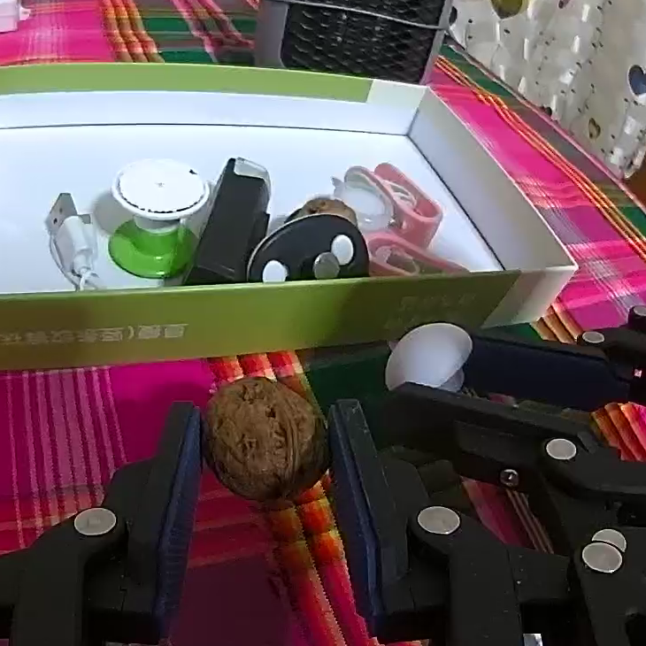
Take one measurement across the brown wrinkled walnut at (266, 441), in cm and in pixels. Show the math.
Physical span ≈ 2.8 cm
Edge pixels: (263, 376), (269, 505)
Apparent span = sqrt((269 - 263)^2 + (505 - 376)^2) = 129 px
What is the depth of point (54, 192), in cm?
21.8
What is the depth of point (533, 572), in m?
0.07
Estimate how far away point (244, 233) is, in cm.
18.1
